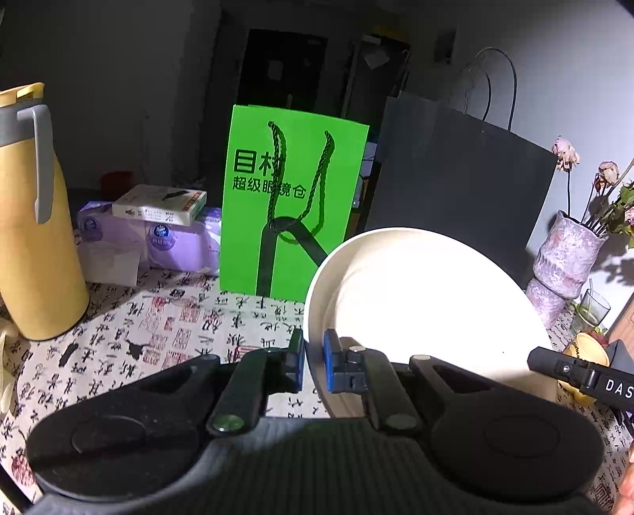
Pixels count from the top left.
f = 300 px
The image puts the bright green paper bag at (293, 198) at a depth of 0.38 m.
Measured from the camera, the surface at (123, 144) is 2.06 m away.
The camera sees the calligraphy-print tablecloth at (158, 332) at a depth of 0.34 m.
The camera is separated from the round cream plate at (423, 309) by 0.22 m.
